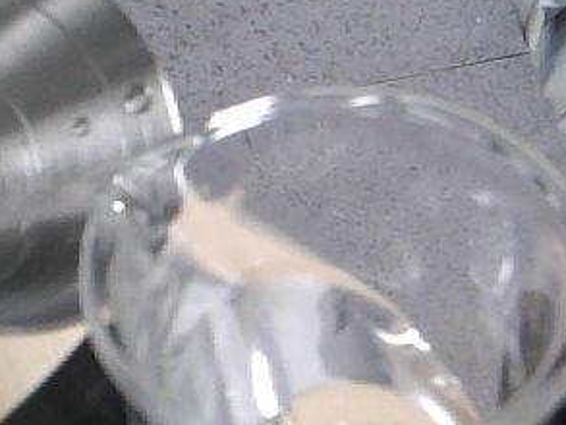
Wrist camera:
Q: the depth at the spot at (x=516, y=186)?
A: 10.2 centimeters
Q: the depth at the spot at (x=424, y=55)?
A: 47.8 centimeters
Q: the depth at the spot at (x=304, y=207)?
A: 11.6 centimeters
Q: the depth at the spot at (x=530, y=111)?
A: 54.2 centimeters
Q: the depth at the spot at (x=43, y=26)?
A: 12.0 centimeters
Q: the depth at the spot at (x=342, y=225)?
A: 11.8 centimeters
